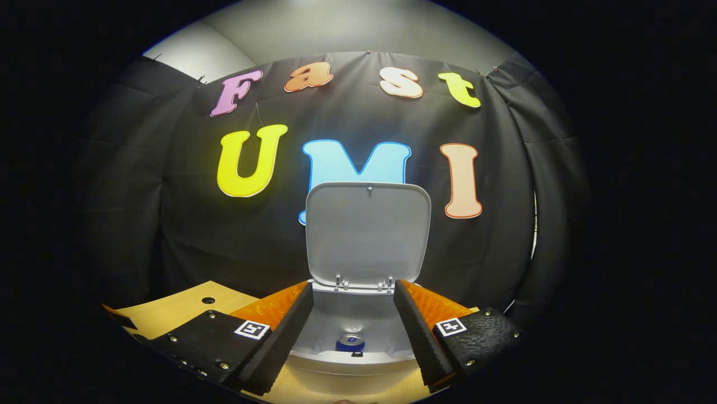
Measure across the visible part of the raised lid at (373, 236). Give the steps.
True size ≈ 19.7 cm
Opposite edges: (305, 234), (427, 239)
Size in pixels = √((427 - 305)² + (239 - 234)²) = 122 px
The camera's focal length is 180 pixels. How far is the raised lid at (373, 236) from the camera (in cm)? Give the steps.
Distance = focal length · true size / size in pixels = 180 · 19.7 / 122 = 29.1 cm
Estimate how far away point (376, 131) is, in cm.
53.7
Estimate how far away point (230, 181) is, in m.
0.512
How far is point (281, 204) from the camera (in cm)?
53.0
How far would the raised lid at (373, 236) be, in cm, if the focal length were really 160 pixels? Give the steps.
Distance = focal length · true size / size in pixels = 160 · 19.7 / 122 = 25.8 cm
